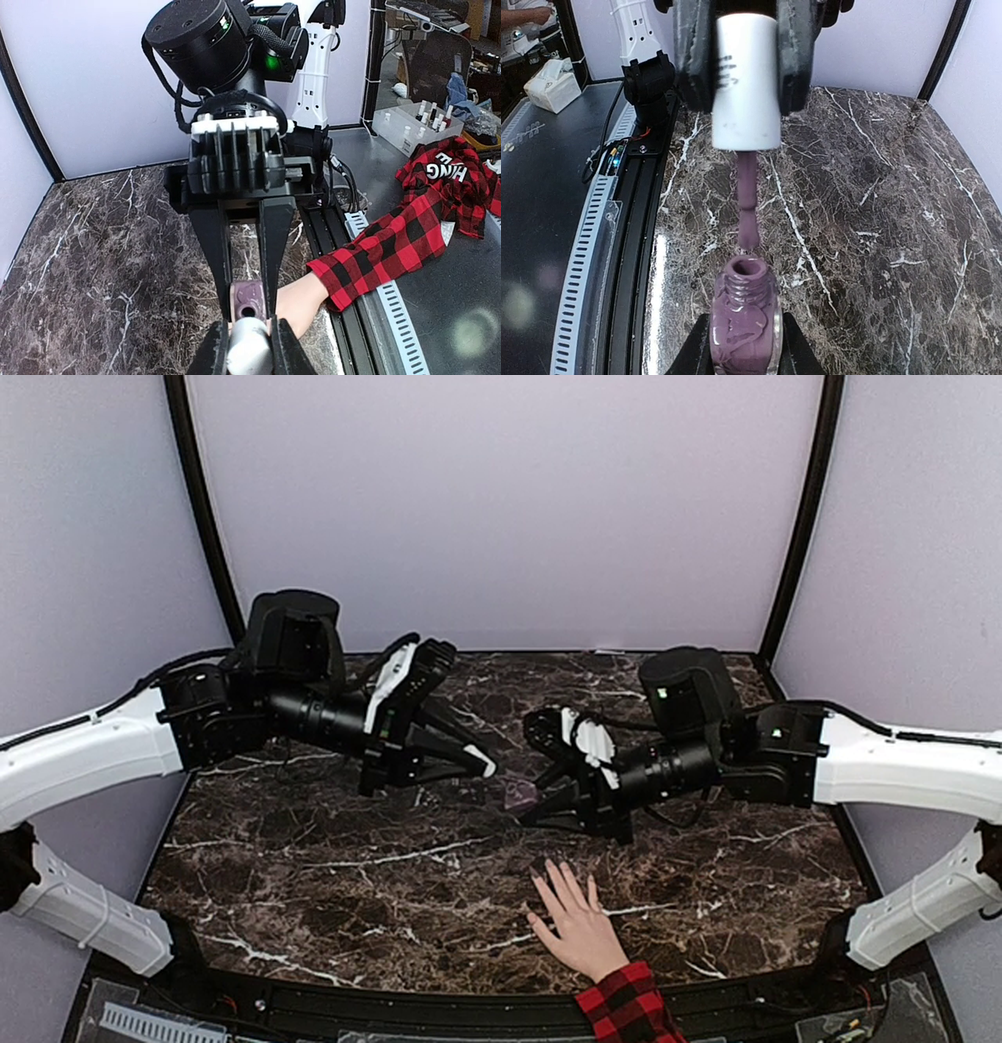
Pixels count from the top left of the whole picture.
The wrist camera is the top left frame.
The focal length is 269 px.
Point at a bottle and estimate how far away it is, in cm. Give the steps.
Location: (252, 301)
Endpoints: (230, 302), (264, 300)
Size in pixels = sqrt((264 - 230)^2 + (302 - 300)^2) = 34 px
Real size: about 1.9 cm
Distance = focal length * real size / size in pixels = 269 * 1.9 / 34 = 15.0 cm
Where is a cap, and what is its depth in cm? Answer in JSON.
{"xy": [249, 352], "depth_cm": 6.8}
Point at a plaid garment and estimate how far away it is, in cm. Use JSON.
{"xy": [458, 176], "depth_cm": 46.0}
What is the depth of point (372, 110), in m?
0.708
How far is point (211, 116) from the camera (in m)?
0.112
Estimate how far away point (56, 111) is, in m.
0.638
